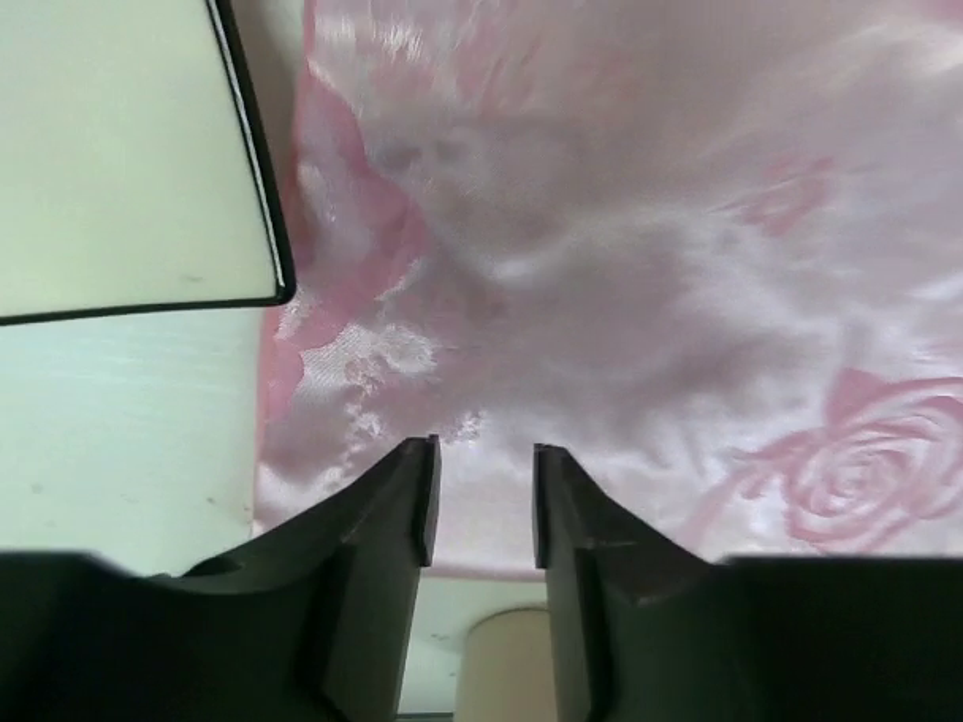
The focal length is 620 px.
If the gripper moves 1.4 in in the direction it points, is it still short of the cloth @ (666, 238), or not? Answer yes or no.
Yes

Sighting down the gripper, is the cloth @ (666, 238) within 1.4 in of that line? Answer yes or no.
No

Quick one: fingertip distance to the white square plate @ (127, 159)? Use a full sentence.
The white square plate @ (127, 159) is located 4.1 in from the end effector's fingertips.

